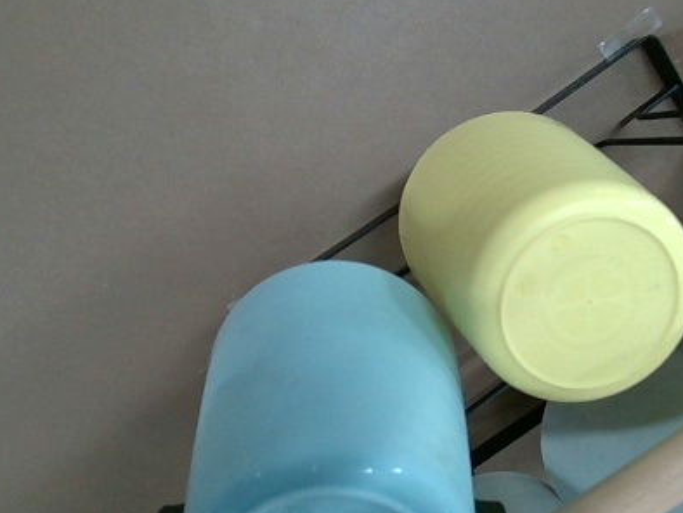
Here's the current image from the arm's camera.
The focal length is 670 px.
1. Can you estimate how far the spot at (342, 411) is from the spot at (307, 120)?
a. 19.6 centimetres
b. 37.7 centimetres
a.
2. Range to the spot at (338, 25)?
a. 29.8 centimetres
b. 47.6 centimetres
a.
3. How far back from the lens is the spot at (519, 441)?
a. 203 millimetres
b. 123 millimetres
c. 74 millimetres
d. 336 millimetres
d.
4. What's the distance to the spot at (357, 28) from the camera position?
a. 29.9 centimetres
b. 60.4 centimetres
a.
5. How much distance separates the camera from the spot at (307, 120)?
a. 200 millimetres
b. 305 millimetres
b.
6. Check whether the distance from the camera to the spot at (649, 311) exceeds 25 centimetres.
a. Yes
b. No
b.
